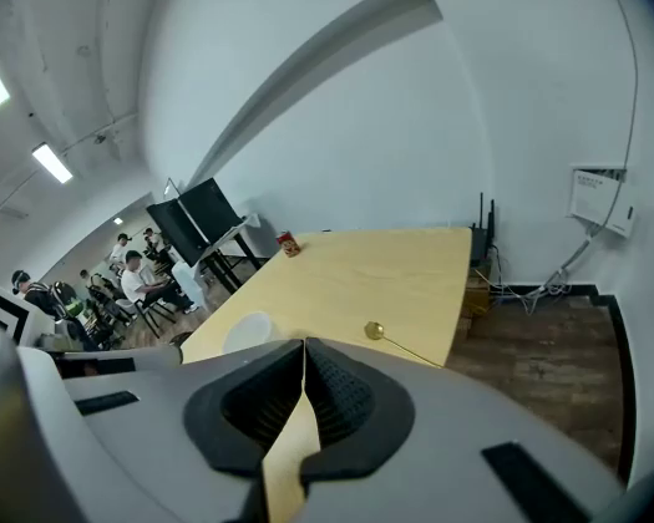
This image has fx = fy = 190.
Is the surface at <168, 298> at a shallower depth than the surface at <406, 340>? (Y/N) N.
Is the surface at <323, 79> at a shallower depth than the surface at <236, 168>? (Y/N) Y.
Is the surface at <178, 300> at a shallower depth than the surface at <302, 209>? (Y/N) N.
